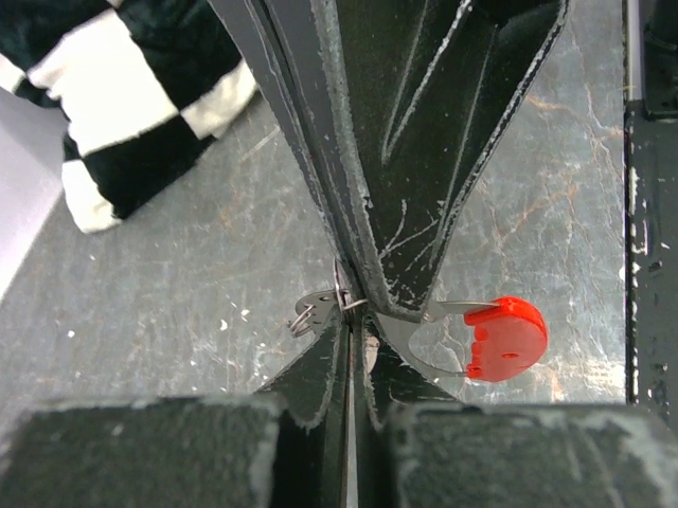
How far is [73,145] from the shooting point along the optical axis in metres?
0.567

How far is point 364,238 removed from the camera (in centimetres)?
9.6

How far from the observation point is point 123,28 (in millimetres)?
483

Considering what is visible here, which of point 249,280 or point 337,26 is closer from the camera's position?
point 337,26

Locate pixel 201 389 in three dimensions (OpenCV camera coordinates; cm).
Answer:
(-12.8, 12.8, 43.3)

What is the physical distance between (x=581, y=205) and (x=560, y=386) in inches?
6.16

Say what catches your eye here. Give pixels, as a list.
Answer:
- keyring [309, 313]

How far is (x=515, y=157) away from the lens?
0.428 meters

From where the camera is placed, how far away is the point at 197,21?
19.39 inches

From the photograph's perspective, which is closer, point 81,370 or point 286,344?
point 286,344

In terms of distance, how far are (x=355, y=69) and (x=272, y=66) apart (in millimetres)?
17

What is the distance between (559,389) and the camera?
32.6cm

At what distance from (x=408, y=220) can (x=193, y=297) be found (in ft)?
1.400

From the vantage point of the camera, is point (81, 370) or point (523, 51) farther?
point (81, 370)

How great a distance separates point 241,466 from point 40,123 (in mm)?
787

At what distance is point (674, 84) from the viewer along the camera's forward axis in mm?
392

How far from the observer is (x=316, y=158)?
0.097m

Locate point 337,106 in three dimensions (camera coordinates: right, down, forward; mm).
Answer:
(0, -27, 84)
